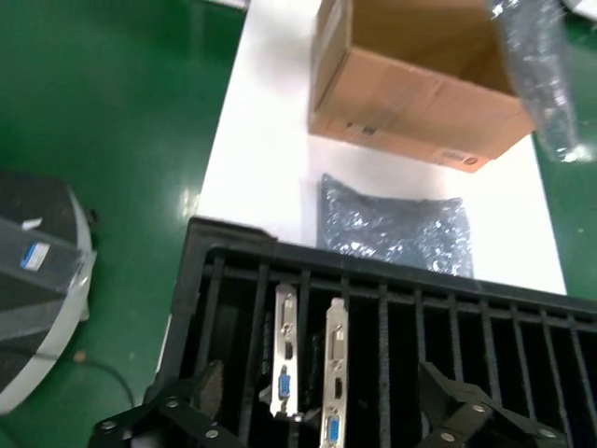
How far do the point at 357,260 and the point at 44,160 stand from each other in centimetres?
118.5

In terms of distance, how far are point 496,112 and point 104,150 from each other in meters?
1.16

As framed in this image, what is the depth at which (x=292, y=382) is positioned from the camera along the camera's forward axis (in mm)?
281

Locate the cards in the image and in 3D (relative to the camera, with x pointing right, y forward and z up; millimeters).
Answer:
(334, 370), at (26, 277, -109)

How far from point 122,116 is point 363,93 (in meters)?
1.08

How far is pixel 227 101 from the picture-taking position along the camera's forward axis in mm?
549

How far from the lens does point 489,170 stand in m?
0.67

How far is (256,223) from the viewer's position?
0.49m

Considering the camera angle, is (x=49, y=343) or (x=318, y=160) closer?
(x=318, y=160)

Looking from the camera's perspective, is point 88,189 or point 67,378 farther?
point 88,189

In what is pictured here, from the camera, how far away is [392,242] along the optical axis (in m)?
0.51

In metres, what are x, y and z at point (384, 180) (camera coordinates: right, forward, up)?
(0.134, 0.582, 0.073)

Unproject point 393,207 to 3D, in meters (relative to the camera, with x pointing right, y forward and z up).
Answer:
(0.136, 0.536, 0.027)

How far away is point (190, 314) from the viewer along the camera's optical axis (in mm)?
271

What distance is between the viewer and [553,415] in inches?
14.25

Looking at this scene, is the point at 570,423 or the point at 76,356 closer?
the point at 570,423

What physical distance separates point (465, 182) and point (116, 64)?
1317 millimetres

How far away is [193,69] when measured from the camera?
1449 mm
